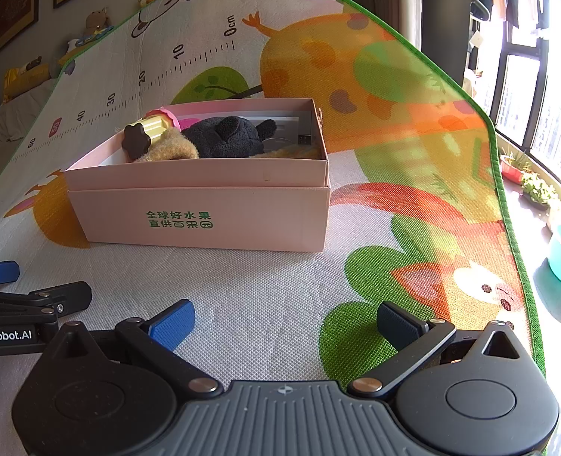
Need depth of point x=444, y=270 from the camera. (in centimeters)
It's 17.9 centimeters away.
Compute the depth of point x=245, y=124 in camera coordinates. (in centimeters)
23.2 centimeters, roughly.
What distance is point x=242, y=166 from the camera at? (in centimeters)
16.0 centimeters.
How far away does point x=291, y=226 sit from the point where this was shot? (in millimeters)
Maybe 181 millimeters.
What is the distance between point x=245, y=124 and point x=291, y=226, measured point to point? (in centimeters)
Just about 11.0 centimeters.
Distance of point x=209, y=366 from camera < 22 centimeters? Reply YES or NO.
YES.
